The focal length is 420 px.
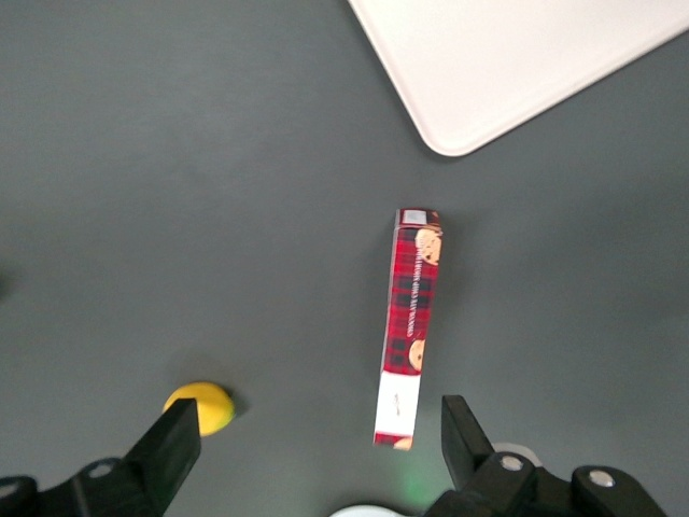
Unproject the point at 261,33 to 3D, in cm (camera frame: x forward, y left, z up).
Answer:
(40.1, 8.3, 22.2)

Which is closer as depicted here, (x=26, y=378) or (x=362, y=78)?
(x=362, y=78)

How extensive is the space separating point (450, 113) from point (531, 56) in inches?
3.43

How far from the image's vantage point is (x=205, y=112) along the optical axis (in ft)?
1.40

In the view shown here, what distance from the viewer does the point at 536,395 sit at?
0.50 meters

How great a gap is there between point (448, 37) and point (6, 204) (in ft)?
1.67

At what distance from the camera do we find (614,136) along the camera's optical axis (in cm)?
40.6

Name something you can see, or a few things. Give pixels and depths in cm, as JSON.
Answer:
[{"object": "red cookie box", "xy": [410, 324], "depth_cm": 39.9}, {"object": "tray", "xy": [506, 64], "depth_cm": 39.2}]

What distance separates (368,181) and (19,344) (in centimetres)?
49.0

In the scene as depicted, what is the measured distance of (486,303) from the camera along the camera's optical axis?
478mm

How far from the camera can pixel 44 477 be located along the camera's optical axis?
611 mm

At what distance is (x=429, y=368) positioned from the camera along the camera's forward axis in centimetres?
50.2

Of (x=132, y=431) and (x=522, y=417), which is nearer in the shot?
(x=522, y=417)

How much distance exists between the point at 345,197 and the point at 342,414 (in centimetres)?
27.8

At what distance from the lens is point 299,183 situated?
44.4cm

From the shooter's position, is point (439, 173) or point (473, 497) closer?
point (473, 497)

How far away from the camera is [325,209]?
1.484 feet

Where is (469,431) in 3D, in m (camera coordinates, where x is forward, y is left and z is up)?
(0.119, -0.035, -0.048)
